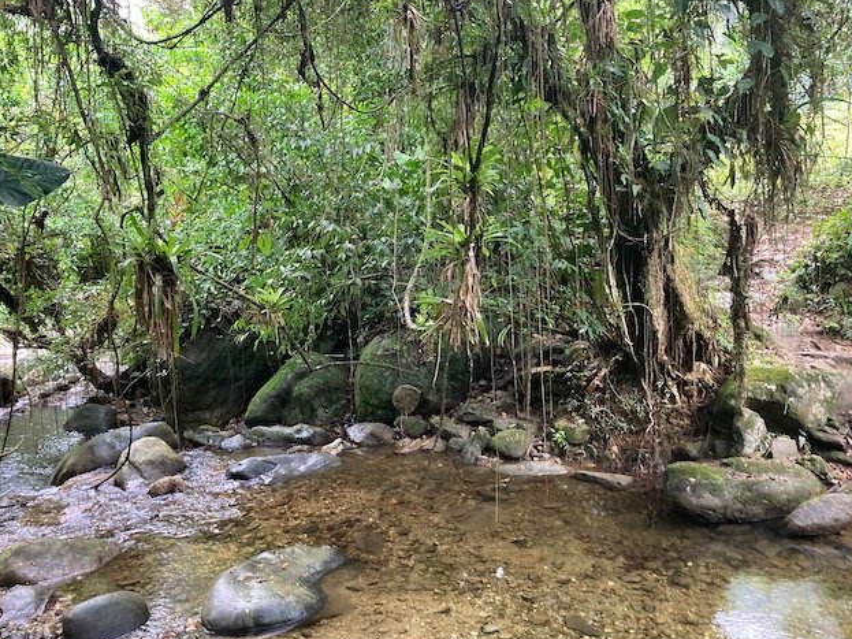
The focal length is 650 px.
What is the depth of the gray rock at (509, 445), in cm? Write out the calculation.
Endpoints: (490, 444), (532, 444)
True size: about 34.8 cm
Apparent size = 532 - 490 = 42 px
Distance = focal length * true size / apparent size = 650 * 34.8 / 42 = 538.6 cm
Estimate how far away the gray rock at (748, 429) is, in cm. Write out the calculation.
Endpoints: (750, 408), (750, 457)
True size: about 35.6 cm
Apparent size = 457 - 408 = 49 px
Distance = focal length * true size / apparent size = 650 * 35.6 / 49 = 472.2 cm
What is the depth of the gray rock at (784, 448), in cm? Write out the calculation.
Endpoints: (769, 450), (798, 450)
True size: about 21.2 cm
Apparent size = 798 - 769 = 29 px
Distance = focal length * true size / apparent size = 650 * 21.2 / 29 = 475.2 cm
